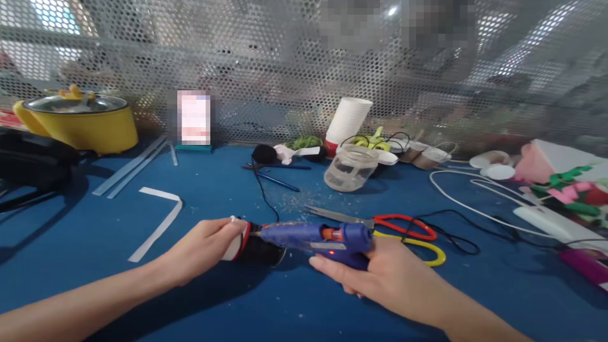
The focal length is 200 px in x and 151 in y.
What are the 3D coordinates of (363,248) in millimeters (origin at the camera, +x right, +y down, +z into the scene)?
(43, 78, 158)

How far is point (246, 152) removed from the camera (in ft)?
1.81

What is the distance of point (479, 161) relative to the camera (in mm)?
774

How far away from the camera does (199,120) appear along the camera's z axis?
1.556 ft

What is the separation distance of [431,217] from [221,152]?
50.2 cm

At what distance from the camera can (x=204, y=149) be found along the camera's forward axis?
0.50m

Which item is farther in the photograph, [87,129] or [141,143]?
[141,143]

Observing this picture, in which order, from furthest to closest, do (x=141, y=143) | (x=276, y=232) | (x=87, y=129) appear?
(x=141, y=143) → (x=87, y=129) → (x=276, y=232)

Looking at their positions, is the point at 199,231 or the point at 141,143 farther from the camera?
the point at 141,143

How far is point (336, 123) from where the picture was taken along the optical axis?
546 millimetres

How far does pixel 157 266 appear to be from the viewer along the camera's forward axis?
149 millimetres

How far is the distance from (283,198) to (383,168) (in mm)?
350

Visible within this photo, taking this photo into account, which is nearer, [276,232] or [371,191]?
[276,232]

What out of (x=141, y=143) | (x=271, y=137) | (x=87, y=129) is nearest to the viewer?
(x=87, y=129)

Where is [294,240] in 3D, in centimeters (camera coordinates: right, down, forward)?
(-0.9, 8.2, 17.8)

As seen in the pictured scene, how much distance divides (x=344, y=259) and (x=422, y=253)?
236 mm

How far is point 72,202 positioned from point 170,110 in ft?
1.14

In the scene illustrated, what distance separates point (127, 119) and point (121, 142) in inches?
2.70

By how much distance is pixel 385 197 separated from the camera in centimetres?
48.5

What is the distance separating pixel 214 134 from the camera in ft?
1.78

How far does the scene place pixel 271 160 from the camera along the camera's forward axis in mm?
510

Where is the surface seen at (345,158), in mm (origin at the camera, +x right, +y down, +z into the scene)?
(76, -30, 419)

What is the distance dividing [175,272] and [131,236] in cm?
16.0
